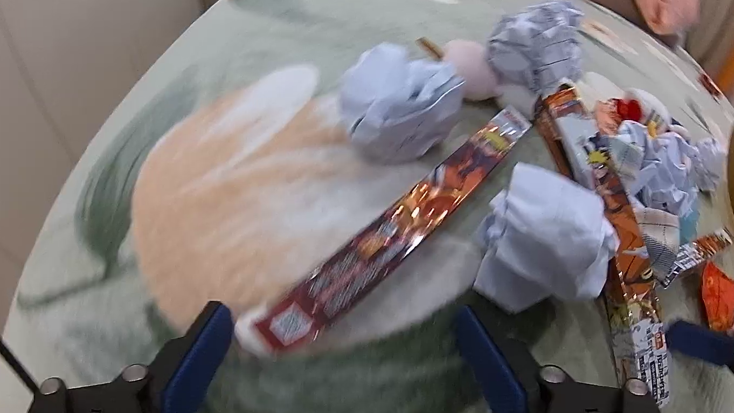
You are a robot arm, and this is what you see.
the red box at (389, 234) distance from viewpoint: 11.8 centimeters
